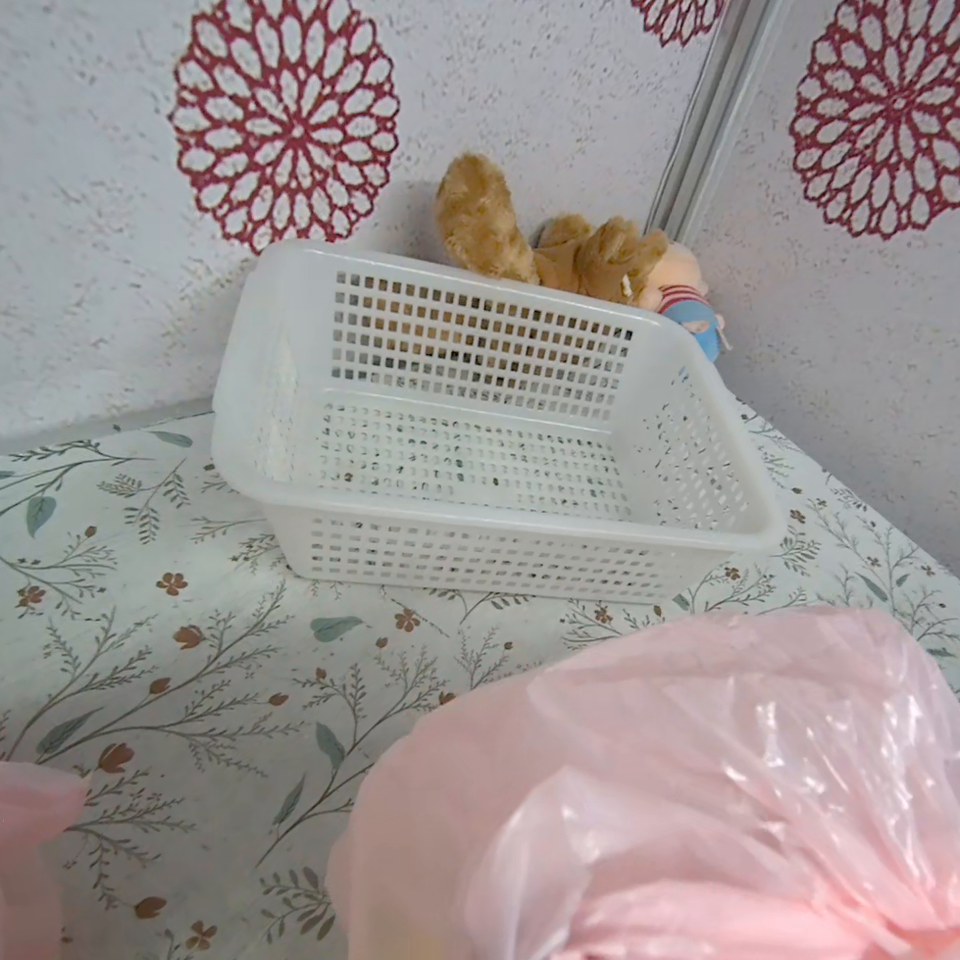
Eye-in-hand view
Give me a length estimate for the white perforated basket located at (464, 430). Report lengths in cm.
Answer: 35.3 cm
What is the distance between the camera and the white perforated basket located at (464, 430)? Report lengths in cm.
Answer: 55.6 cm
